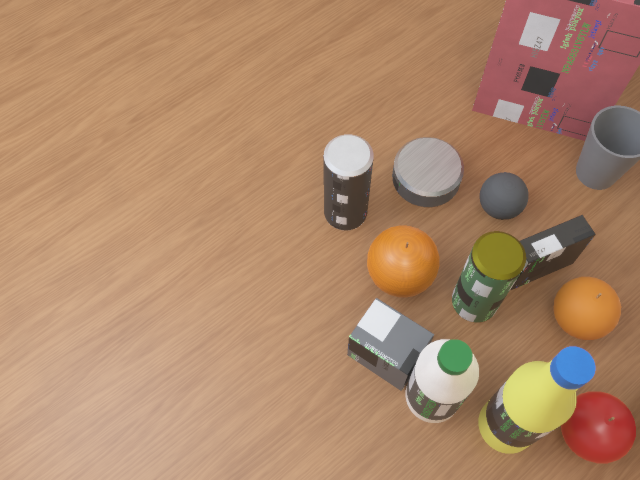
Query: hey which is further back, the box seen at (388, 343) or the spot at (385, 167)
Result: The spot at (385, 167).
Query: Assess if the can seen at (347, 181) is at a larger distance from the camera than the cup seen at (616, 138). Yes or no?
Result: No.
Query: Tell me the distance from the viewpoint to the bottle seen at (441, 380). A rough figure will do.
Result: 0.65 meters, roughly.
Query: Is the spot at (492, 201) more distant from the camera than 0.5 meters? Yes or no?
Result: Yes.
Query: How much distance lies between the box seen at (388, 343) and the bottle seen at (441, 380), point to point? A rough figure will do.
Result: 0.09 meters
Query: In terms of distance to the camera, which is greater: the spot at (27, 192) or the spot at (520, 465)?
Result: The spot at (27, 192) sits farther back.
